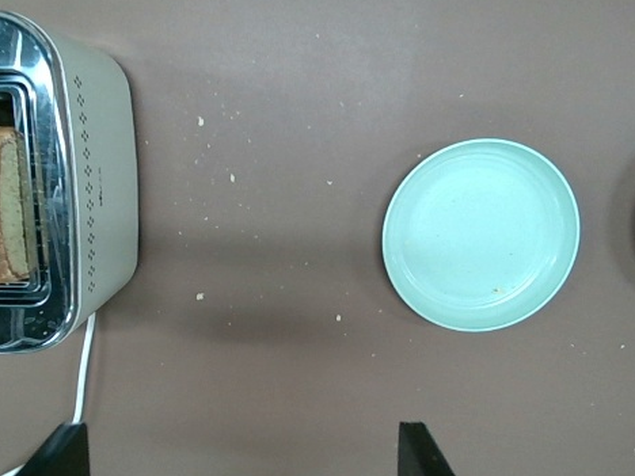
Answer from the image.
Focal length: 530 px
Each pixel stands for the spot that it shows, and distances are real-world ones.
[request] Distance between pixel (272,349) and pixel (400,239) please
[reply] Looks like 18.4 centimeters.
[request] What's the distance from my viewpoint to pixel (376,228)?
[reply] Pixel (376,228) sits about 55.6 centimeters away.
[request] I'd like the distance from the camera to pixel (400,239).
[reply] It's about 55.0 centimeters away.
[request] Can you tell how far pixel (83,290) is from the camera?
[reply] 38.7 centimeters.
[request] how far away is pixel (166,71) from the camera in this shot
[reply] The depth is 51.4 centimeters.
